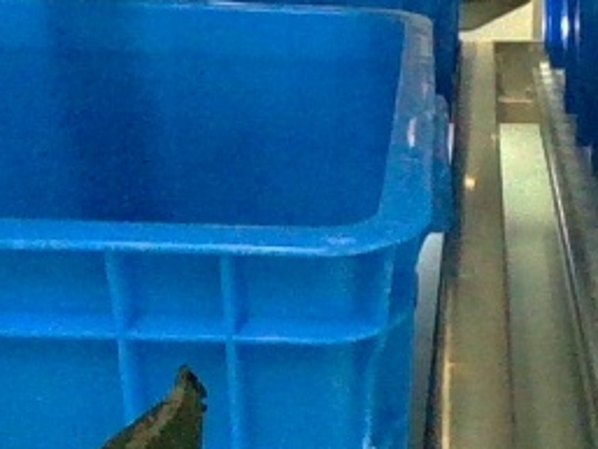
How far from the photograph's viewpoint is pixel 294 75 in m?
0.535

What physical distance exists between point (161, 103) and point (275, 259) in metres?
0.337

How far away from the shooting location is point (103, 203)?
1.929ft

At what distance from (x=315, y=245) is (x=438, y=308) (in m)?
0.274

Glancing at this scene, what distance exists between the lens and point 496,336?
46.5 cm

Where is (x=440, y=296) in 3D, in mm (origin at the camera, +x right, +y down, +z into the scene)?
(77, 39, 499)

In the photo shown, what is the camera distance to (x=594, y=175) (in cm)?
71.2

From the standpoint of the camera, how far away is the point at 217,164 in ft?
1.850

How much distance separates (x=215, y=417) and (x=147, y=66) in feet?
1.080

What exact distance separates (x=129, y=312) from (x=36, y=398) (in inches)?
1.57

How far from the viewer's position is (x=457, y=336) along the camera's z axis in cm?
46.3

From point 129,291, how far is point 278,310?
37mm

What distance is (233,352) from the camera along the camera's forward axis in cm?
24.5

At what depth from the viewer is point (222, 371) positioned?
25.2 cm

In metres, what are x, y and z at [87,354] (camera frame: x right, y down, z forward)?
(-0.053, 0.034, 0.255)

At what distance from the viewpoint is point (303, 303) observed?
243 millimetres

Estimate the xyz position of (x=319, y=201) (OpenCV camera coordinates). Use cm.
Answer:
(1.4, -1.4, 56.0)
